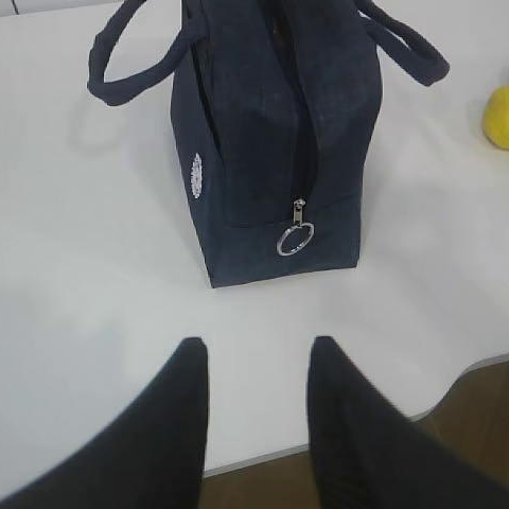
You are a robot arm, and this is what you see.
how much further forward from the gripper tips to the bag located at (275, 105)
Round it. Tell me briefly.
8 inches along the approach axis.
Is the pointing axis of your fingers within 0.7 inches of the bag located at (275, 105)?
No
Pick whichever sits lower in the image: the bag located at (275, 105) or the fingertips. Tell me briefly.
The fingertips are lower in the image.
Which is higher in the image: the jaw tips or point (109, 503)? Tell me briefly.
In the image, the jaw tips appear higher than point (109, 503).
